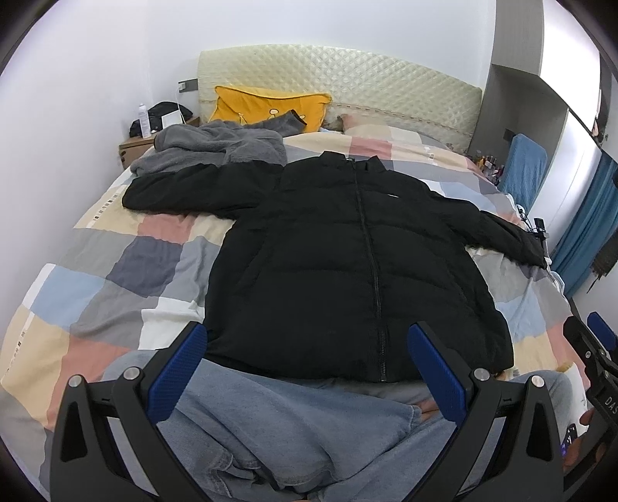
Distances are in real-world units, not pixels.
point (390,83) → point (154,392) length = 148.7 cm
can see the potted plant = false
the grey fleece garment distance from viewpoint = 73.5 cm
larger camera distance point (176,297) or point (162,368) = point (176,297)
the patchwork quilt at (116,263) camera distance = 42.6 cm
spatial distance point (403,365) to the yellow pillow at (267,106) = 125.9 cm
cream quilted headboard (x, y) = (348,81)
